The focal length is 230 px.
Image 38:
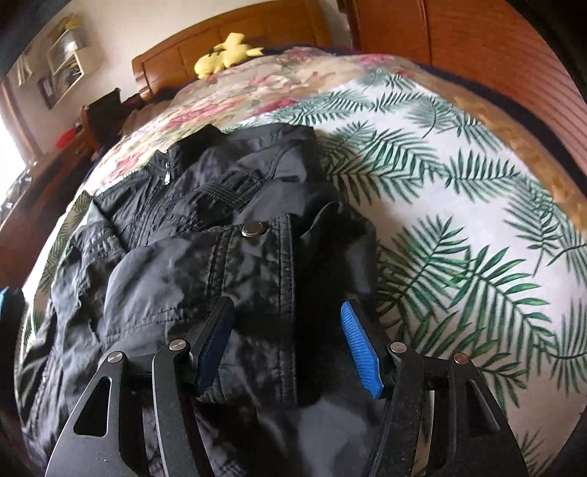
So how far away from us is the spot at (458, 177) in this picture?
about 174 millimetres
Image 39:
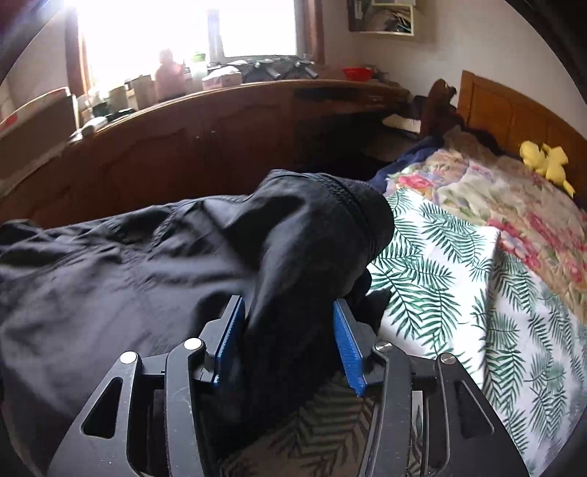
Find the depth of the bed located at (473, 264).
about 301 millimetres
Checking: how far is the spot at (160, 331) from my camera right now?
about 107 millimetres
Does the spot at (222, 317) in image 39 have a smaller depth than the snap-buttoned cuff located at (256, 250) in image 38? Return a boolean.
true
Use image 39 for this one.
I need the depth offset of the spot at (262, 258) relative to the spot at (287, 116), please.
about -664 millimetres
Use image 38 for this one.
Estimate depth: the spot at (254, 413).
about 107 millimetres
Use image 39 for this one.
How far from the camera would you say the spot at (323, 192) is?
about 141 millimetres
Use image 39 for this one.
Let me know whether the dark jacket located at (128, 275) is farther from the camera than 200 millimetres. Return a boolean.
false
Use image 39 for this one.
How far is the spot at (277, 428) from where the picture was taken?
about 157 millimetres
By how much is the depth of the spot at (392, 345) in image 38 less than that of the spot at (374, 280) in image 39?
230 millimetres
